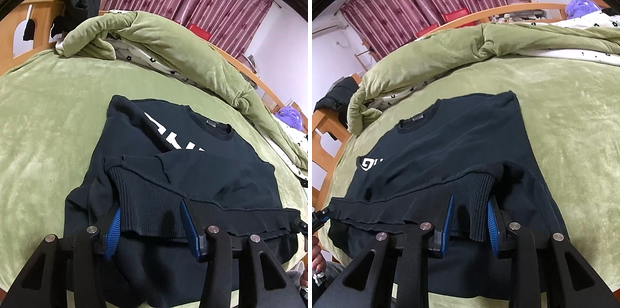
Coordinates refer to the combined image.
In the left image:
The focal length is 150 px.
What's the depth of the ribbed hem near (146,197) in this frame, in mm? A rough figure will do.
135 mm.
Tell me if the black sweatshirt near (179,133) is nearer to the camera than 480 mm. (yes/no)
Yes.
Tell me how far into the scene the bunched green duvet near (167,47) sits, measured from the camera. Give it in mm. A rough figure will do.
468 mm.
